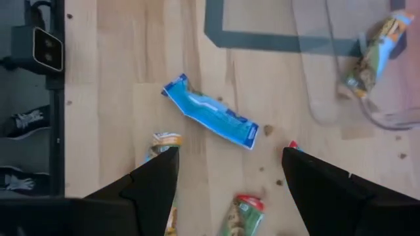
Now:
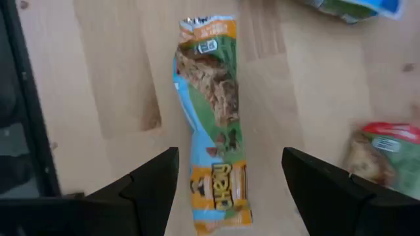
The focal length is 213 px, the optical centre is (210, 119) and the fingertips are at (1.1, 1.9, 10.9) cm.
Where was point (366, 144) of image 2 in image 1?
[237, 205]
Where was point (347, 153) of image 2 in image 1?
[229, 209]
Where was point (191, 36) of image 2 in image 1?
[158, 142]
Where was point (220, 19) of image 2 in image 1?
[174, 135]
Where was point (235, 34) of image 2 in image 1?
[180, 142]
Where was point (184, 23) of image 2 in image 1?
[155, 135]
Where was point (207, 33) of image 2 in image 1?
[166, 142]
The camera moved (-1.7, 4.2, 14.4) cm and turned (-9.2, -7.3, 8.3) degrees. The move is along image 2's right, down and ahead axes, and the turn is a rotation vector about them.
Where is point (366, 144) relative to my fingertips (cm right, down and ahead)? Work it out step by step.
Same point in image 1: (237, 205)
Lens distortion: small
With the camera's turn undone = (237, 205) rotated by (9.2, 7.3, -8.3) degrees = (273, 163)
Shift in x = 273 - 366 = -93 px
Pixels from centre = 273 - 210 = 63 px
Depth = (focal length * move right - pixels from centre * move ahead) / shift = (213 * (-1.7) - 63 * 14.4) / (-93) = (-362.1 - 907.2) / (-93) = -1269.3 / (-93) = 13.6 cm
Right of the camera ~ 10.1 cm
Down from the camera ~ 1.6 cm
Offset = (right, down, depth) - fingertips = (10.1, 1.6, 13.6) - (1.1, 1.9, 10.9) = (9.0, -0.3, 2.7) cm
Would the fingertips close on that exact spot? no
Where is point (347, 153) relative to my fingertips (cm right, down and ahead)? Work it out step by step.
Same point in image 1: (229, 209)
Lens distortion: small
With the camera's turn undone = (229, 209) rotated by (9.2, 7.3, -8.3) degrees = (265, 167)
Shift in x = 265 - 347 = -82 px
Pixels from centre = 265 - 210 = 55 px
Depth = (focal length * move right - pixels from centre * move ahead) / shift = (213 * (-1.7) - 55 * 14.4) / (-82) = (-362.1 - 792) / (-82) = -1154.1 / (-82) = 14.1 cm
Right of the camera = (x - centre x) * depth / focal length = (347 - 210) * 14.1 / 213 = 9.1 cm
Down from the camera = (y - centre y) * depth / focal length = (153 - 119) * 14.1 / 213 = 2.3 cm
Offset = (right, down, depth) - fingertips = (9.1, 2.3, 14.1) - (1.1, 1.9, 10.9) = (8.0, 0.4, 3.2) cm
Would the fingertips close on that exact spot? no
